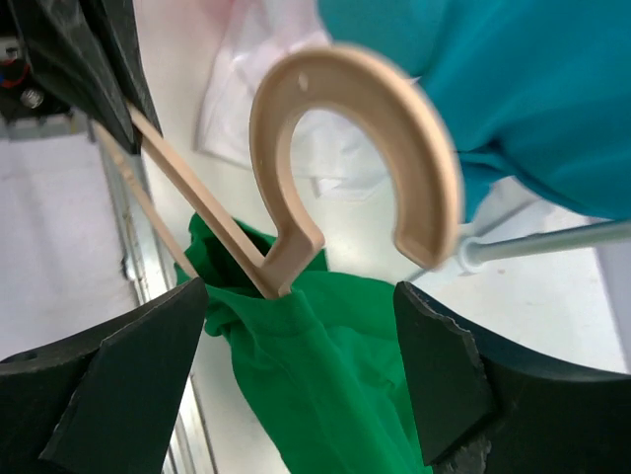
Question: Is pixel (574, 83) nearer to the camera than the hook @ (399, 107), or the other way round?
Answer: The hook @ (399, 107).

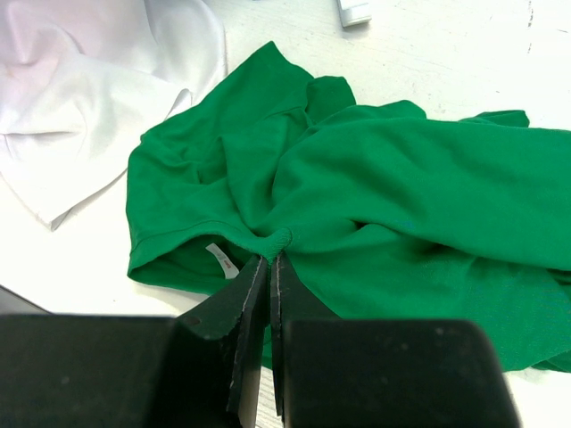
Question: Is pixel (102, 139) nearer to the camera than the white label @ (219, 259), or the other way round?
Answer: The white label @ (219, 259).

